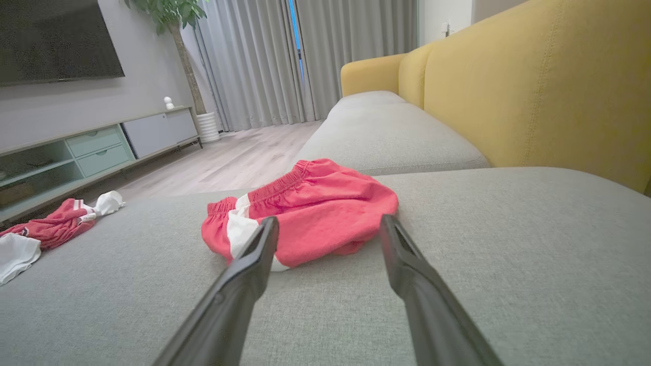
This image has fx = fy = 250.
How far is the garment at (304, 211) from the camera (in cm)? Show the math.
Actual size ≈ 22.2 cm
Endpoints: (203, 237), (391, 190)
Size in pixels = √((391 − 203)² + (237 − 190)²) = 194 px
Depth = focal length × actual size ÷ size in pixels = 250 × 22.2 ÷ 194 = 28.6 cm
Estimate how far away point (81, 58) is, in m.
1.972
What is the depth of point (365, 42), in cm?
321.9
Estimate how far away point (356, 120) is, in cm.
106.4
